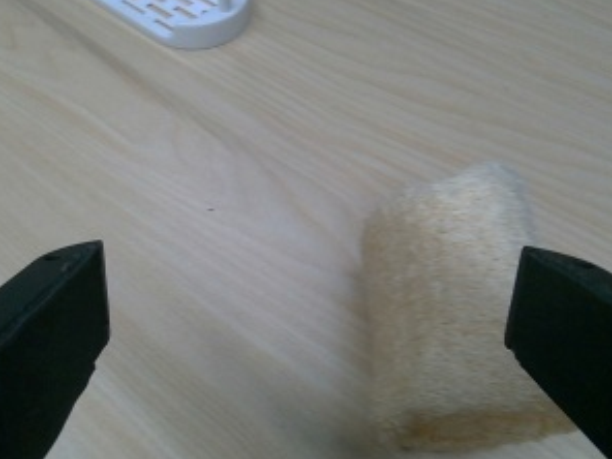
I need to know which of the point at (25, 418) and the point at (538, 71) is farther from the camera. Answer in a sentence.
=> The point at (538, 71) lies farther out.
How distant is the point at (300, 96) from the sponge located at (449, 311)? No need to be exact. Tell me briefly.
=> approx 0.16 metres
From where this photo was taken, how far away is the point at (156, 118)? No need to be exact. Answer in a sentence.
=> The depth is 0.23 metres.
